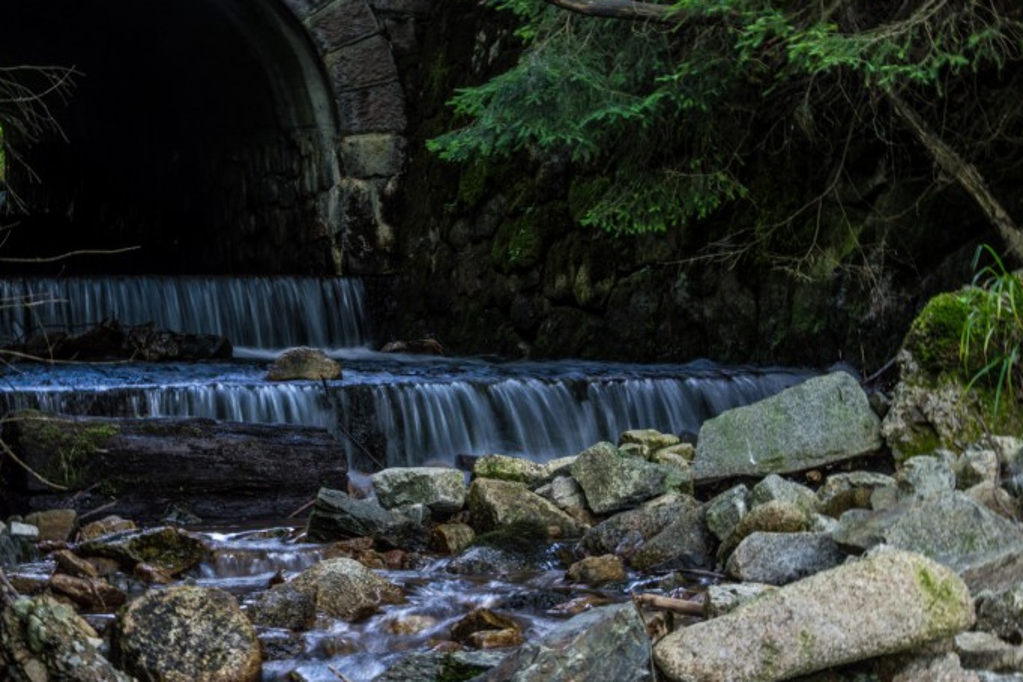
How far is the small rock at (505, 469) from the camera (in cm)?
603.5
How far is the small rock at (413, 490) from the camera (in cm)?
562.5
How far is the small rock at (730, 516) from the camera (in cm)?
484.0
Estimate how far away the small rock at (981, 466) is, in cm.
482.4
